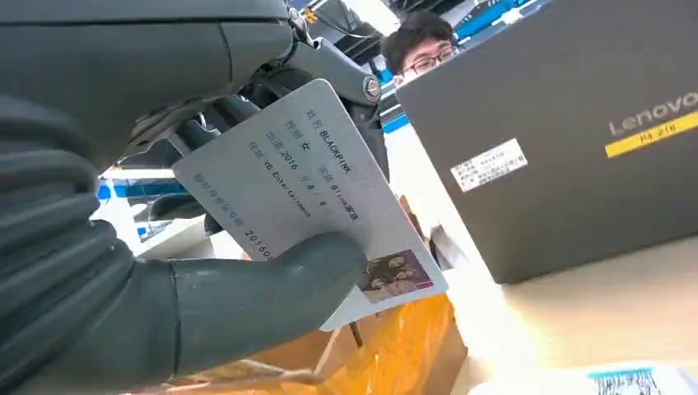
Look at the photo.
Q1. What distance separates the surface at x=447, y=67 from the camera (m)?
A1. about 0.338 m

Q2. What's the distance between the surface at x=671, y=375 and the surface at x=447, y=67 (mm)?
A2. about 281 mm

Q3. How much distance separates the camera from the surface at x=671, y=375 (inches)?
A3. about 5.4 in

